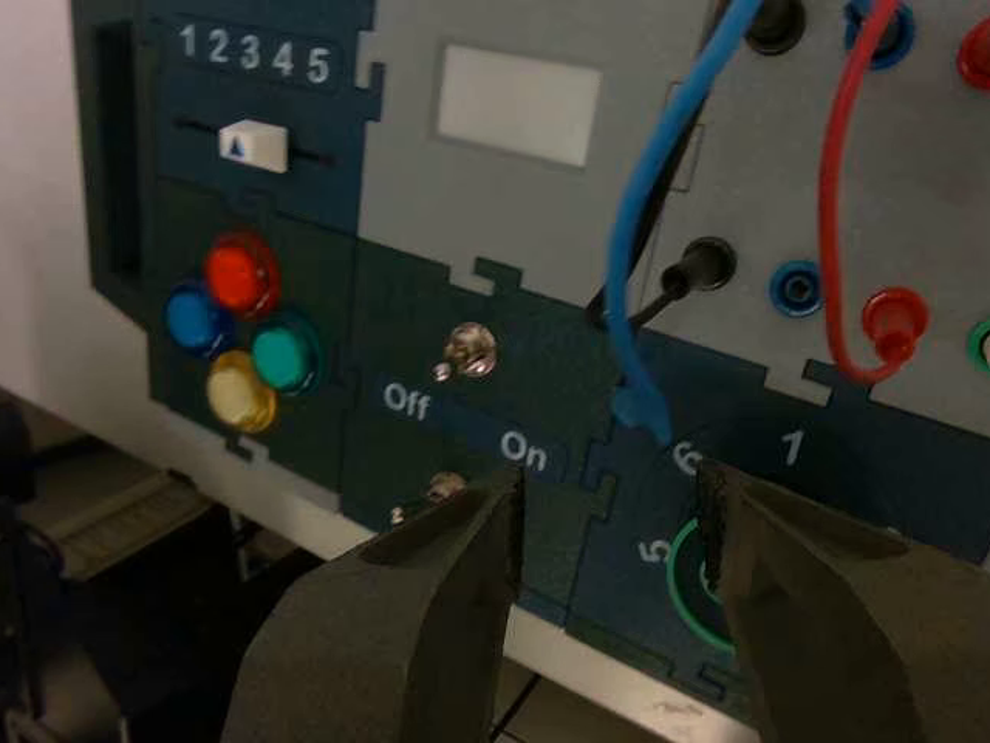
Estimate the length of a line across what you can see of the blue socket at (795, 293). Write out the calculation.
Physical size ≈ 1.4 cm
Opposite edges: (795, 260), (795, 316)
Size in the image = 316 - 260 = 56 px
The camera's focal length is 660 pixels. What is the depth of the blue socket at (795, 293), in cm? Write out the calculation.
Depth = focal length × physical size / size in the image = 660 × 1.4 / 56 = 16.5 cm
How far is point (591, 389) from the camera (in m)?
0.193
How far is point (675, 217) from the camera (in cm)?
17.0
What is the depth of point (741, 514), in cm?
11.2
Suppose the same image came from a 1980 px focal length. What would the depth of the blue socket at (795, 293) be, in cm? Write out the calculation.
Depth = focal length × physical size / size in the image = 1980 × 1.4 / 56 = 49.5 cm
